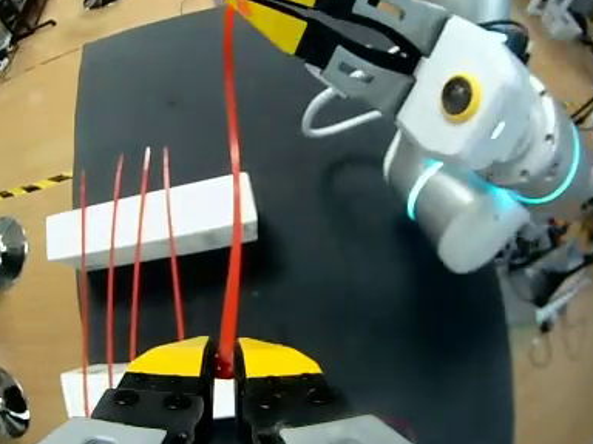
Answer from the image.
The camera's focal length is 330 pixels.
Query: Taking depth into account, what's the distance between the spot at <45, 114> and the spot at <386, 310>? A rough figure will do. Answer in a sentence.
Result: I'd say 1.87 metres.
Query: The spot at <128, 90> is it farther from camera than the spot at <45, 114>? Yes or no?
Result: No.
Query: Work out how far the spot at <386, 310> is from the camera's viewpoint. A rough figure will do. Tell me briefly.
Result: 0.47 metres from the camera.
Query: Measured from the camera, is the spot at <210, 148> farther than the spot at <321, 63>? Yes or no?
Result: Yes.
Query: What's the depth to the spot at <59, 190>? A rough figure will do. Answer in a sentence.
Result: It's about 1.24 metres away.
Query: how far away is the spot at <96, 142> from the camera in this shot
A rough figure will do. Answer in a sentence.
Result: The spot at <96, 142> sits about 0.50 metres away.
